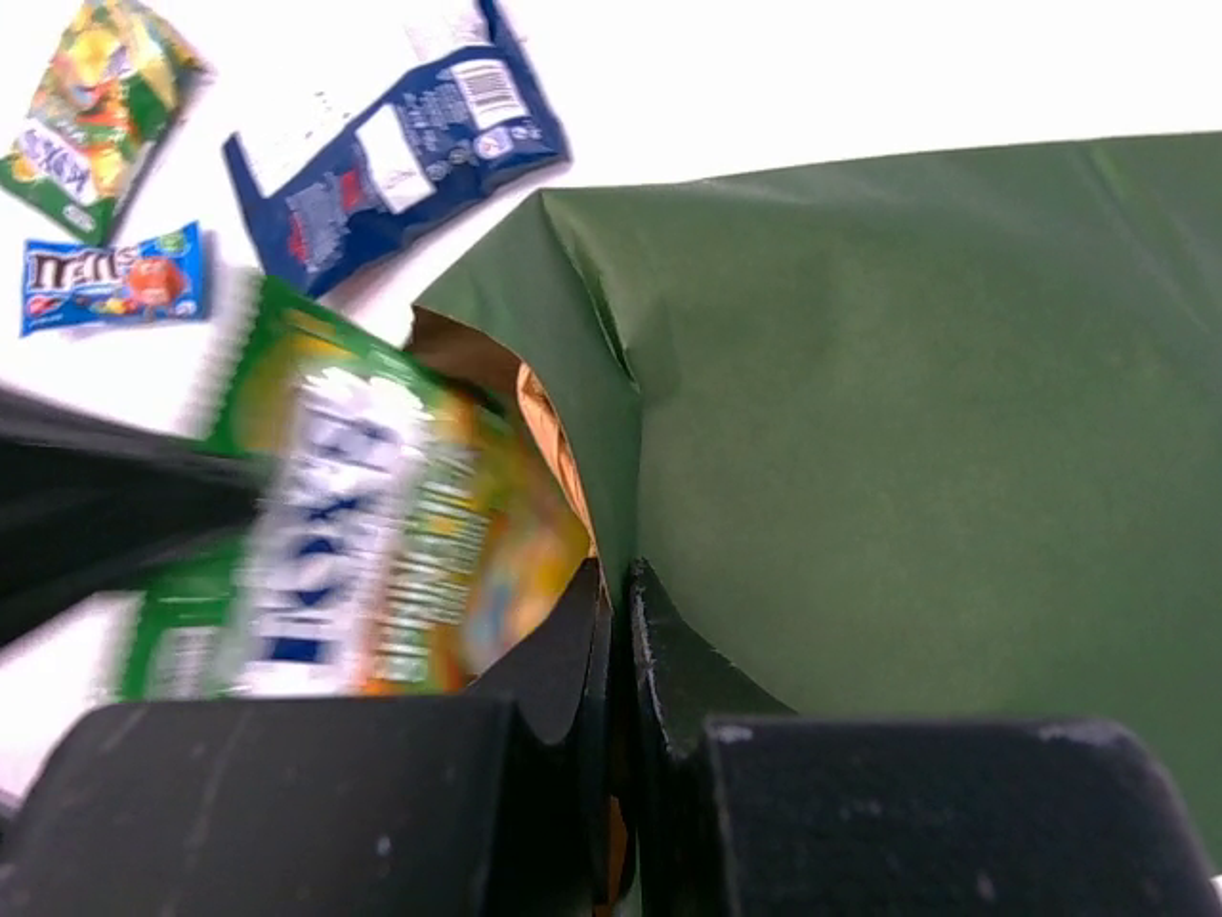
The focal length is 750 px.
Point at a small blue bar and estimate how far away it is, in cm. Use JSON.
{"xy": [113, 274], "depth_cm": 47.2}
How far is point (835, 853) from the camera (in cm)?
2.9
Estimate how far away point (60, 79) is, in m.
0.508
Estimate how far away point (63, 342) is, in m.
0.516
